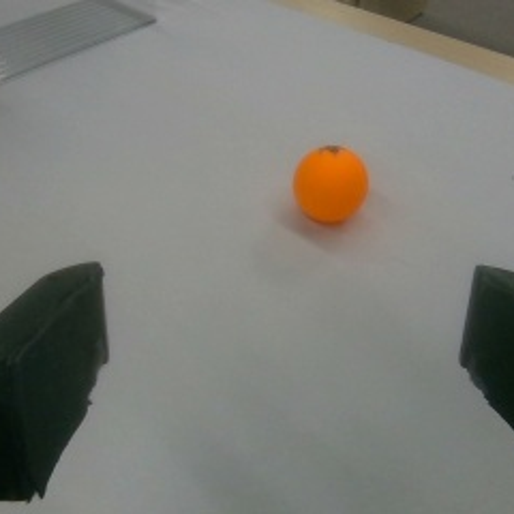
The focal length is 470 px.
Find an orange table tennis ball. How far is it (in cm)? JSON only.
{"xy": [330, 174], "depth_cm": 23.6}
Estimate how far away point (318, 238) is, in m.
0.256
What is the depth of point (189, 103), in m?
0.344
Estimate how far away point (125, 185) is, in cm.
28.3
